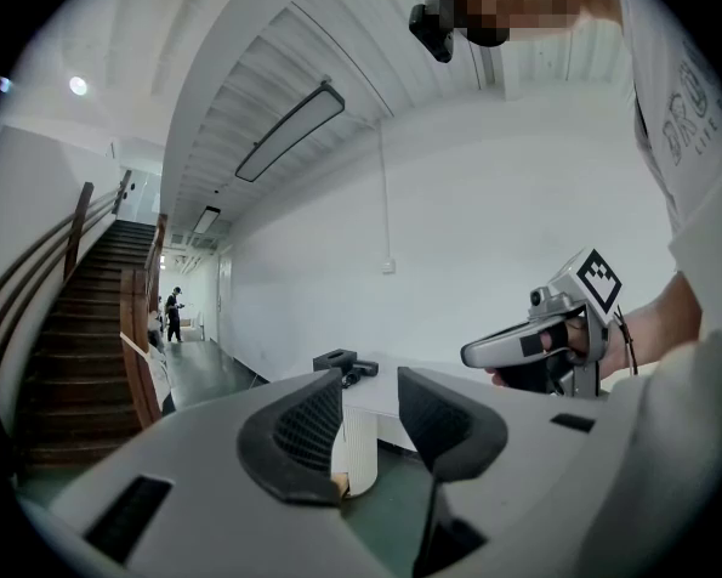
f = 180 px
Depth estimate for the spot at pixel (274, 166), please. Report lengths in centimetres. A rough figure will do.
174 cm, roughly.

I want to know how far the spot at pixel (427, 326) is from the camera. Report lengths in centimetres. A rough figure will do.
I'd say 102 cm.

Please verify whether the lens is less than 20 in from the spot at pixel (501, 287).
No

